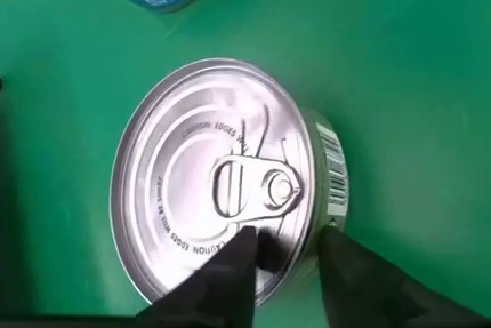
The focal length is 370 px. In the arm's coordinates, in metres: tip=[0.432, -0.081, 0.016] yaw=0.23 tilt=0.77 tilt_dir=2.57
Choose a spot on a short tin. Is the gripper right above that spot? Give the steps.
Short tin: at (222, 185)
Where the gripper would land: (291, 241)
Offset right in the image: about -0.018 m
Offset up in the image: about 0.018 m
Image right, in the arm's axes = (cos(yaw), sin(yaw)) = (cos(0.23), sin(0.23)) = (0.974, 0.228)
Image up, in the arm's axes = (-sin(yaw), cos(yaw)) = (-0.228, 0.974)
Move = offset right * image right + offset up * image up = -0.018 * (0.974, 0.228) + 0.018 * (-0.228, 0.974) = (-0.022, 0.013) m
Target = tip + move = (0.432, -0.081) + (-0.022, 0.013) = (0.410, -0.068) m
Distance to move = sqrt((-0.022)^2 + 0.013^2) = 0.026 m
Lined up (within 0.02 m)? 0.026 >= 0.02, so no
